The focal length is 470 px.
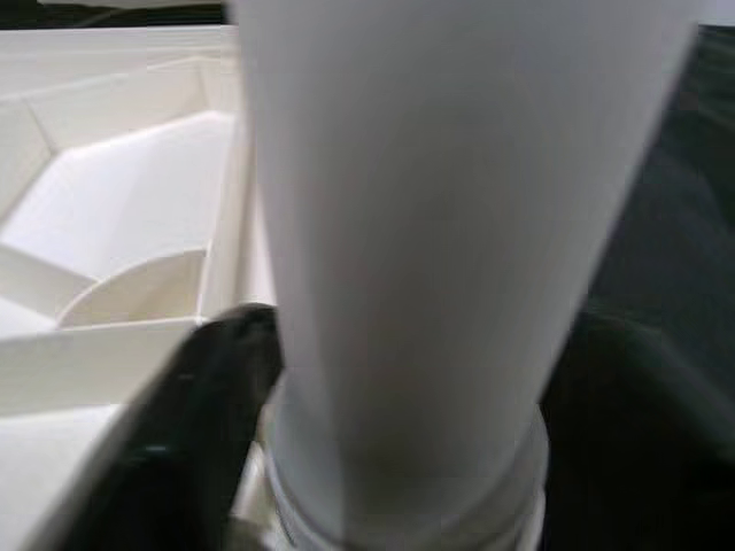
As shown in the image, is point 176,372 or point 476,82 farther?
point 176,372

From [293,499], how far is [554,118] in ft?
0.204

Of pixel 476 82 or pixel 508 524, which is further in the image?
pixel 508 524

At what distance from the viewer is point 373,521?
0.063 meters

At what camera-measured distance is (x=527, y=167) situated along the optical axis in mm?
48

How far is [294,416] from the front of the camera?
0.066 metres

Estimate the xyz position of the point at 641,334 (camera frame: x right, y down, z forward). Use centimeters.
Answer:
(3.9, 0.9, 6.6)

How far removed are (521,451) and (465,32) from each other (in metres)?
0.053

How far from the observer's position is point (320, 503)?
66mm

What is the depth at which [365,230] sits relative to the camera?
0.050m

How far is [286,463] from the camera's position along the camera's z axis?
6.9cm

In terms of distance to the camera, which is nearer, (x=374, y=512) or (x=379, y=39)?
(x=379, y=39)

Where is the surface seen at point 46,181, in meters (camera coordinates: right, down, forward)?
(-0.157, -0.043, 0.226)

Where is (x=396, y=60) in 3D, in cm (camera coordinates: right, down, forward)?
(0.3, -1.9, 4.2)

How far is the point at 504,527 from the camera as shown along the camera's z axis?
6.3cm

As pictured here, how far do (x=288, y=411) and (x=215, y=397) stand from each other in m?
0.011

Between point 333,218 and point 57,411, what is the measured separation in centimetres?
10.4

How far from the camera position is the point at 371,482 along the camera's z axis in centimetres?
6.1

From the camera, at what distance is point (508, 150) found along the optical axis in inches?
1.81

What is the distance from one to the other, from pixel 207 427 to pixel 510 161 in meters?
0.050
